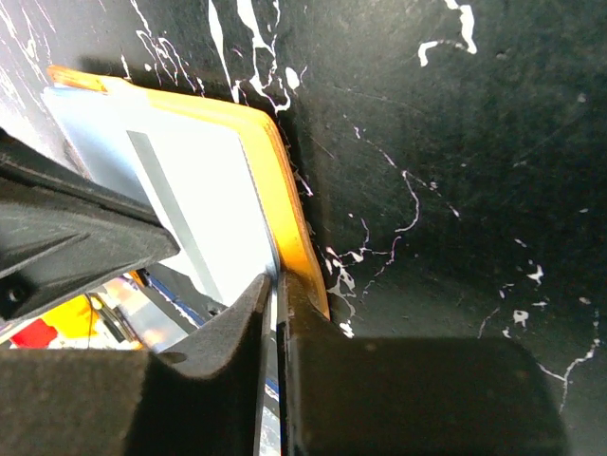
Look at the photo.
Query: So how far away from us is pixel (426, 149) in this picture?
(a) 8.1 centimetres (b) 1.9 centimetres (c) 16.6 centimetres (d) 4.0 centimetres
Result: a
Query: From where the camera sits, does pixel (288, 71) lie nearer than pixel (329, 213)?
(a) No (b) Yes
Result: b
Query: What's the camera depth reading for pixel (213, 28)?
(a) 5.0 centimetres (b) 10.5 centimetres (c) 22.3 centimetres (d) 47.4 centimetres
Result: b
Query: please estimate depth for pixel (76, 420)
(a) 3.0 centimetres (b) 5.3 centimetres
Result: a
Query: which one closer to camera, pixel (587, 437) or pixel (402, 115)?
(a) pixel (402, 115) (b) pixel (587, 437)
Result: b
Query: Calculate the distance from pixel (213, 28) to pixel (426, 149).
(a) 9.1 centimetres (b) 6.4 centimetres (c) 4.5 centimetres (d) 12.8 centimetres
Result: b
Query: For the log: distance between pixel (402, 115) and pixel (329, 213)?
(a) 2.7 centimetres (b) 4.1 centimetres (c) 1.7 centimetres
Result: b
